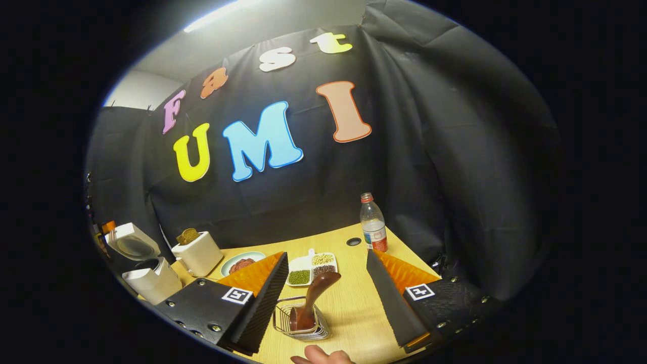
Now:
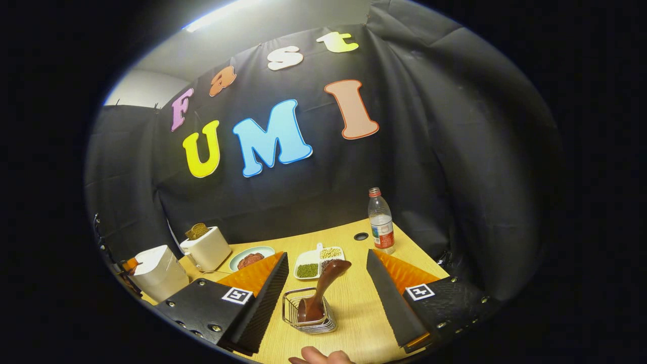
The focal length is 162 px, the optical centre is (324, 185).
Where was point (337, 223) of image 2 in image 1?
[329, 228]
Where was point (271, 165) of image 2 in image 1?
[261, 169]
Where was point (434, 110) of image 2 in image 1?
[429, 112]
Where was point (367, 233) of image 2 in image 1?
[359, 239]
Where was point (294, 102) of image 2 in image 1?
[285, 104]
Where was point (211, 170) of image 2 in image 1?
[201, 174]
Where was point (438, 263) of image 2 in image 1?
[433, 266]
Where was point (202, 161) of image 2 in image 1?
[192, 164]
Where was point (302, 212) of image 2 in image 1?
[293, 216]
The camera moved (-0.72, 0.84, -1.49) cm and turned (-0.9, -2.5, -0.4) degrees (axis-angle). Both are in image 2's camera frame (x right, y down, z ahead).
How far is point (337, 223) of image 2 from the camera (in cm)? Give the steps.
In image 1: (329, 228)
Lens distortion: too large to triangulate
Estimated depth ≈ 70.1 cm
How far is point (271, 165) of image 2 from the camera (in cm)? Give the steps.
In image 1: (261, 169)
Lens distortion: small
Corrected for the turn = (261, 169) rotated by (0.9, 2.5, 0.4) degrees = (269, 166)
Shift in x = 269 − 271 = -2 px, too small to triangulate
Estimated depth ≈ 66.4 cm
